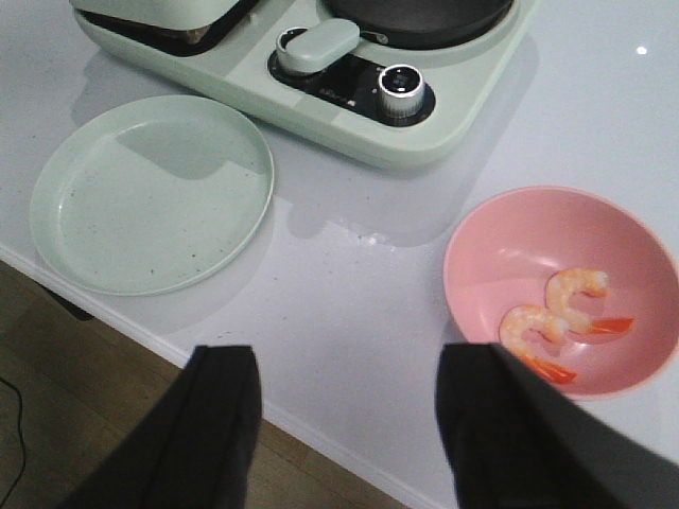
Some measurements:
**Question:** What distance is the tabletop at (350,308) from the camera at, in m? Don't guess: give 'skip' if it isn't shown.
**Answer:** 0.366

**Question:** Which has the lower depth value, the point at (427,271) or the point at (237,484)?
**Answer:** point at (237,484)

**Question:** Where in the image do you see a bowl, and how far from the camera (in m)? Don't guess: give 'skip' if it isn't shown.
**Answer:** (500,249), 0.353 m

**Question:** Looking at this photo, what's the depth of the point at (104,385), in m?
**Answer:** 1.139

